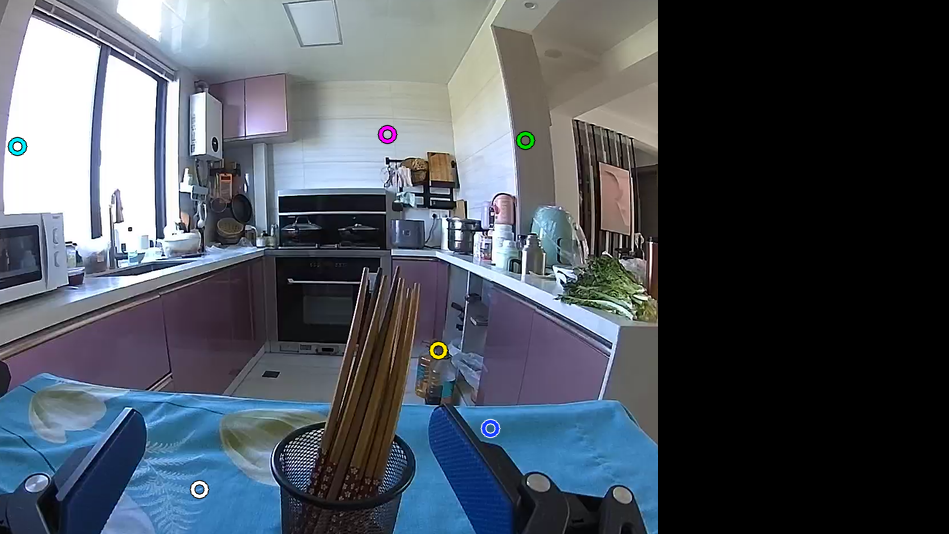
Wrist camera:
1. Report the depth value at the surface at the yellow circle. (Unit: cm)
180.0
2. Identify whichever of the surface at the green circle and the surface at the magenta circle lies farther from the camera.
surface at the magenta circle
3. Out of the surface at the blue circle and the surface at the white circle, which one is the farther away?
surface at the blue circle
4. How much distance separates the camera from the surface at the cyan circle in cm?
100.3
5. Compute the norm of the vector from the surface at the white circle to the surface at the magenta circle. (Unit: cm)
304.3
